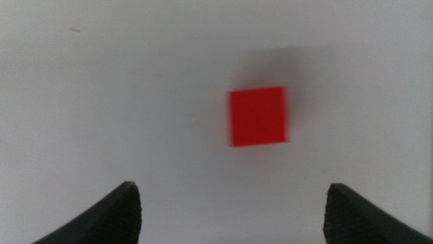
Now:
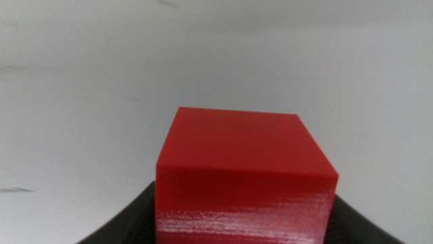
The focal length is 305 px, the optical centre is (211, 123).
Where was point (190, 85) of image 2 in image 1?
[77, 83]
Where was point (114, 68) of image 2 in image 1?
[31, 71]
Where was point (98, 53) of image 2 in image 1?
[23, 62]
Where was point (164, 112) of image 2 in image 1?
[59, 101]
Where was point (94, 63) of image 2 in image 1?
[19, 68]
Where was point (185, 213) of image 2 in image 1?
moved
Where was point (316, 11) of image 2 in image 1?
[158, 37]
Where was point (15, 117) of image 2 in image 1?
out of view
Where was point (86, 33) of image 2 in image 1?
[17, 50]
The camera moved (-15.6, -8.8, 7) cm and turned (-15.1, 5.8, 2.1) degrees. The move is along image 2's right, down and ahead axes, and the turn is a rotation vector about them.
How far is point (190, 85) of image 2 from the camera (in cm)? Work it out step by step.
In image 1: (77, 83)
Lens distortion: small
Corrected for the turn = (77, 83) rotated by (15.1, -5.8, -2.1) degrees = (23, -2)
Disparity in x = 23 − 190 = -167 px
Pixels from centre = 23 − 211 = -188 px
Depth = (focal length × move right − pixels from centre × move ahead) ÷ disparity = (305 × (-15.6) − (-188) × 7) ÷ (-167) = (-4758 − (-1316)) ÷ (-167) = -3442 ÷ (-167) = 20.6 cm
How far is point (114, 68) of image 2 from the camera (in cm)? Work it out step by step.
In image 1: (31, 71)
Lens distortion: small
Corrected for the turn = (31, 71) rotated by (15.1, -5.8, -2.1) degrees = (-36, -17)
Disparity in x = -36 − 114 = -150 px
Pixels from centre = -36 − 211 = -247 px
Depth = (focal length × move right − pixels from centre × move ahead) ÷ disparity = (305 × (-15.6) − (-247) × 7) ÷ (-150) = (-4758 − (-1729)) ÷ (-150) = -3029 ÷ (-150) = 20.2 cm
